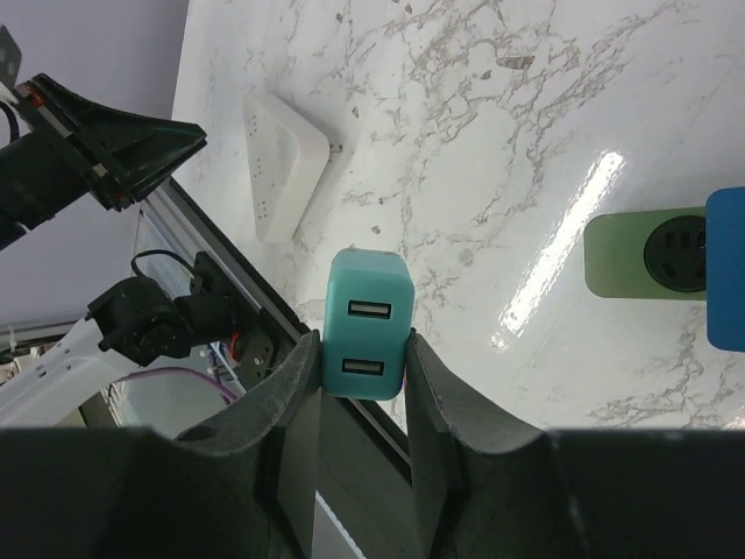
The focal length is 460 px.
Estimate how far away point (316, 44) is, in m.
0.422
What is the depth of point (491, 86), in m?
0.309
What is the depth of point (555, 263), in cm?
29.3
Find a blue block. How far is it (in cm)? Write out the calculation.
Location: (725, 268)
Endpoints: (725, 189), (725, 349)
Apparent size = 349 - 189 = 160 px
Physical size ~ 5.8 cm
Depth = focal length * physical size / apparent size = 460 * 5.8 / 160 = 16.7 cm
